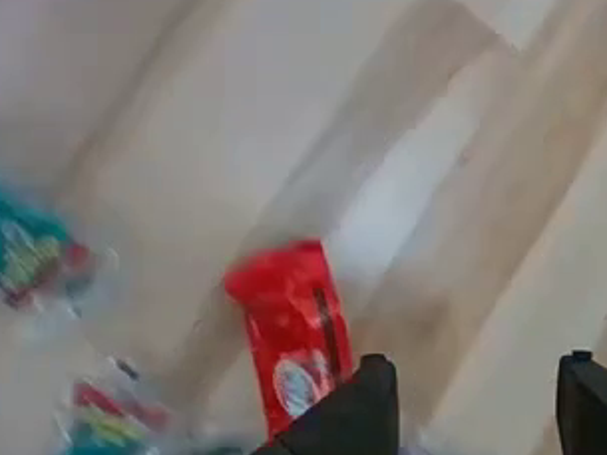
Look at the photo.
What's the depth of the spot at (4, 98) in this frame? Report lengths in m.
0.207 m
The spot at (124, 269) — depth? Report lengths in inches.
8.3 in
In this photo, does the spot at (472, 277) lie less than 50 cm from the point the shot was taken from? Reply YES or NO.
YES
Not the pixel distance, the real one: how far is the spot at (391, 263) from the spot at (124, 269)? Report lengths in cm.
8.5 cm
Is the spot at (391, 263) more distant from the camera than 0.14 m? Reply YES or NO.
YES
